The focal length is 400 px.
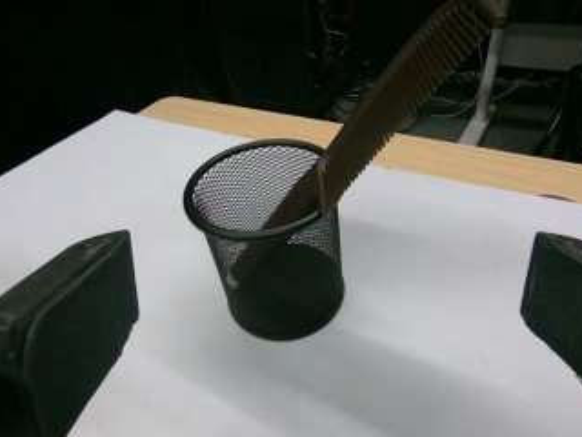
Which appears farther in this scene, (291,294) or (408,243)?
(408,243)

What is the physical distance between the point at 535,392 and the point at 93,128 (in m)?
0.541

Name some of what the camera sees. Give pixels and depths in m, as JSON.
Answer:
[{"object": "comb", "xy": [381, 102], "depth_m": 0.171}, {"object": "cup", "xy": [271, 246], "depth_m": 0.196}]

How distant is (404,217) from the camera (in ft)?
1.067

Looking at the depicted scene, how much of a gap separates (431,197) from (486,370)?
0.156m

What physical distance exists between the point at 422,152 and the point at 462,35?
11.54 inches

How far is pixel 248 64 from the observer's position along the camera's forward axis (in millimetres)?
1570

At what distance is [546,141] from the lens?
3.303 feet

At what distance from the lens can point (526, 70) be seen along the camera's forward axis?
161.8 centimetres

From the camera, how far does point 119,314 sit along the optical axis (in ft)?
0.254

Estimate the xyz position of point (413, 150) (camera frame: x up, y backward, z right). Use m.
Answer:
(0.074, -0.428, 0.133)

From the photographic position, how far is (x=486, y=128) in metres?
1.559

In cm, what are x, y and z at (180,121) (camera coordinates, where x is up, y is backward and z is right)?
(13.5, -54.6, -15.2)

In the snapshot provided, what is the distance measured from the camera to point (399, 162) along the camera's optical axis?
41.1 centimetres

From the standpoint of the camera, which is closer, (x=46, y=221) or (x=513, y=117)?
(x=46, y=221)

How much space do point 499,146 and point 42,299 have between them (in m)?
1.646

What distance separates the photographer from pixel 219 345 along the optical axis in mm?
258
